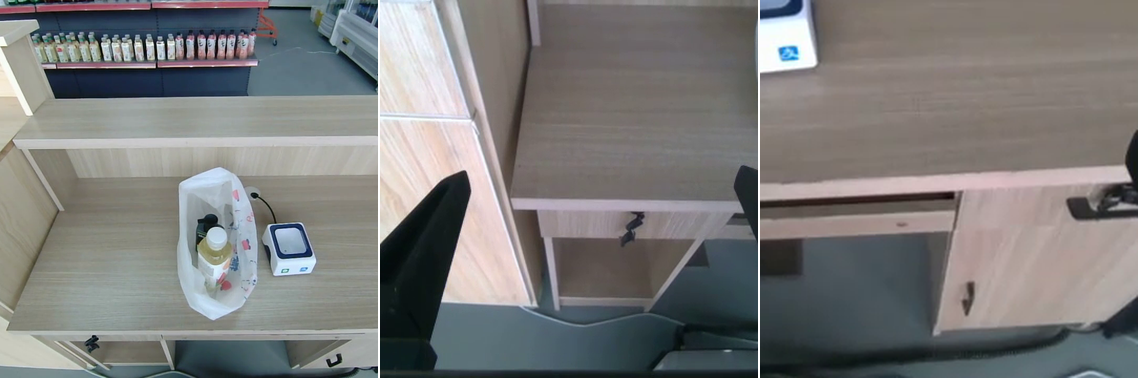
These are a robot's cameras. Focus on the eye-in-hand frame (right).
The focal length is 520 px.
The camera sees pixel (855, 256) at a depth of 114 centimetres.
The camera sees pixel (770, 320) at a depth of 105 centimetres.
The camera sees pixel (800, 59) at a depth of 47 centimetres.
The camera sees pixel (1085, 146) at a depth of 46 centimetres.
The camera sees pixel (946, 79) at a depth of 49 centimetres.
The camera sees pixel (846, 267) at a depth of 113 centimetres.
